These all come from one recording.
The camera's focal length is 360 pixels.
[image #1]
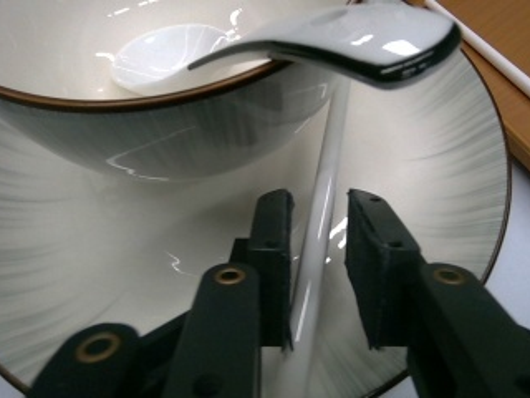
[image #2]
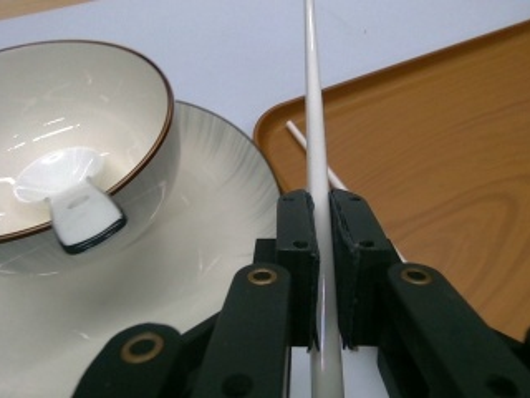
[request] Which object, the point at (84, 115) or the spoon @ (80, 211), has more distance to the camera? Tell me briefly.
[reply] The point at (84, 115), I'd say.
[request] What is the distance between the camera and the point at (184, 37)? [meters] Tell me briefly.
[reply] 0.306 m.
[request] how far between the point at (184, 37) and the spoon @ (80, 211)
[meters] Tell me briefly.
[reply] 0.248 m or so.
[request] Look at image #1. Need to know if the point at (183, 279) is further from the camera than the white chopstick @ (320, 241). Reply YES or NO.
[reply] YES.
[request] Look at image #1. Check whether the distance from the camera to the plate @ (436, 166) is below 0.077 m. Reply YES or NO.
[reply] NO.
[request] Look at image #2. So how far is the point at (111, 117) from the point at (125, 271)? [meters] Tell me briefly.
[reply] Estimated: 0.079 m.
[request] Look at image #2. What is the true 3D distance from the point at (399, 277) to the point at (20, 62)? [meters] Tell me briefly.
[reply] It comes to 0.193 m.
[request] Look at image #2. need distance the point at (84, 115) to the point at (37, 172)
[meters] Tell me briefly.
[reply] About 0.036 m, straight-line.
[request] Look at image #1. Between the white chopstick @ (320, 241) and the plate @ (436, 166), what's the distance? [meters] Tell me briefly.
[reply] About 0.072 m, straight-line.
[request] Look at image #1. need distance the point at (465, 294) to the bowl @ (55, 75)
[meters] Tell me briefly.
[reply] They're about 0.125 m apart.
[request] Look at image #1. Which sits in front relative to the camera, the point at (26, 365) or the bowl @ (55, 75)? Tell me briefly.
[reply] The point at (26, 365) is the nearer one.
